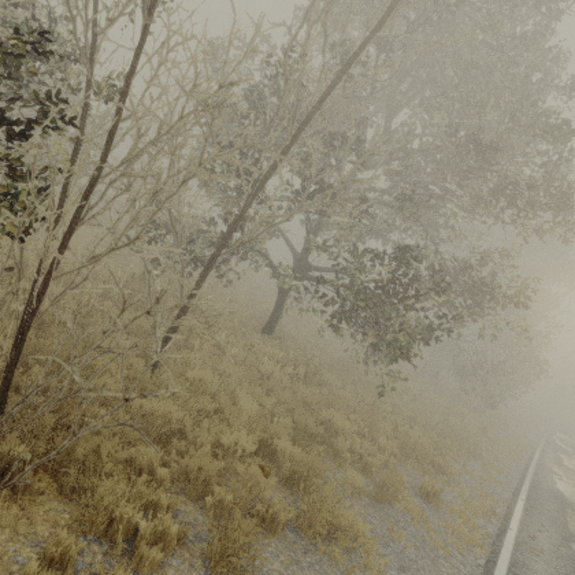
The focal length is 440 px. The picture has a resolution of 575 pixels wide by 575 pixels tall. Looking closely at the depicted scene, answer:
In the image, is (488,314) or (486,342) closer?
(488,314)

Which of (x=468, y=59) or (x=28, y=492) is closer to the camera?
(x=28, y=492)

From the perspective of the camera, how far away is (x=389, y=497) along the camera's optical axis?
8.51m

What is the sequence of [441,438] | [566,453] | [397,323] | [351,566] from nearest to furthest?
[351,566] < [397,323] < [441,438] < [566,453]

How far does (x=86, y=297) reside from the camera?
30.2ft

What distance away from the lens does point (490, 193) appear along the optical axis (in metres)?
12.9

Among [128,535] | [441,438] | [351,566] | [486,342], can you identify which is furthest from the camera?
[486,342]

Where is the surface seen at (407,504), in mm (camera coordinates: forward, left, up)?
(8944, -2384, -4257)

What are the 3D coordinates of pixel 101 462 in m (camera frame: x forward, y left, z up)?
(5.21, 2.12, -1.98)

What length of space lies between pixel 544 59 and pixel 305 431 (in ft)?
37.4

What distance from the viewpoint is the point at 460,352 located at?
27673 mm

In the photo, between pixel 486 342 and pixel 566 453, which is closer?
pixel 486 342

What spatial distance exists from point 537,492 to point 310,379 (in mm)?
9055

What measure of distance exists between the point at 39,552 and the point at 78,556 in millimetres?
342

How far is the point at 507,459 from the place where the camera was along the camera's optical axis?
19.2 m

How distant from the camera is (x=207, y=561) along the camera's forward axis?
4956 millimetres

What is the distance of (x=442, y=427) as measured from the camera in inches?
618

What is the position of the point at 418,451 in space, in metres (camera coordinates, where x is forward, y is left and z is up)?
(12.05, -3.53, -4.35)

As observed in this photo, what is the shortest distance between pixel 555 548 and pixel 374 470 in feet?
17.3

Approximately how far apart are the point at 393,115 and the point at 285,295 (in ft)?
24.7

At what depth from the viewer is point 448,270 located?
15.5m

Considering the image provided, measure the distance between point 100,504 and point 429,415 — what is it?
15699 millimetres

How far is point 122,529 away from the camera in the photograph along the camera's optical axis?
452cm
